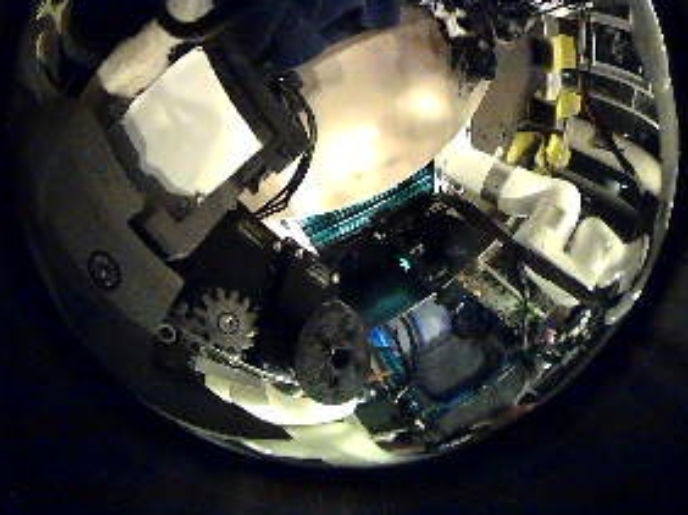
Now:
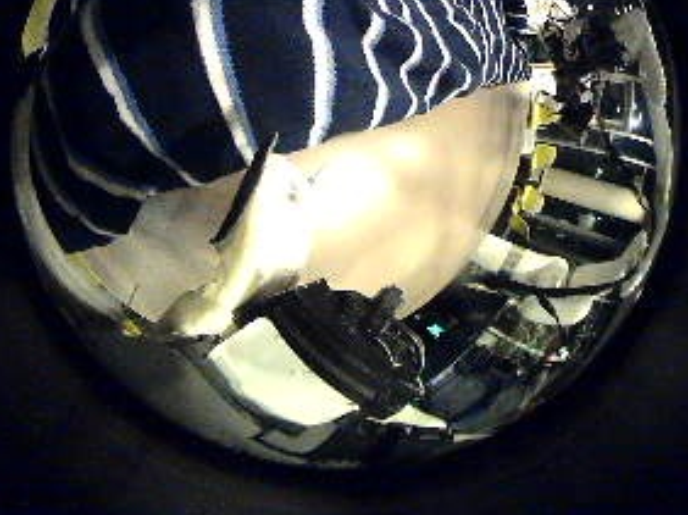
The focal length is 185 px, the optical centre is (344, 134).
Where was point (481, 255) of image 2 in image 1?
[461, 167]
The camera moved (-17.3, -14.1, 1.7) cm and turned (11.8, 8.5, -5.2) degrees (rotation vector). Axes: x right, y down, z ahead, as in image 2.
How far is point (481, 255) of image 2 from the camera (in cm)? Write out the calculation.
Same point in image 1: (461, 167)
Lens distortion: too large to triangulate
Depth ≈ 35.1 cm
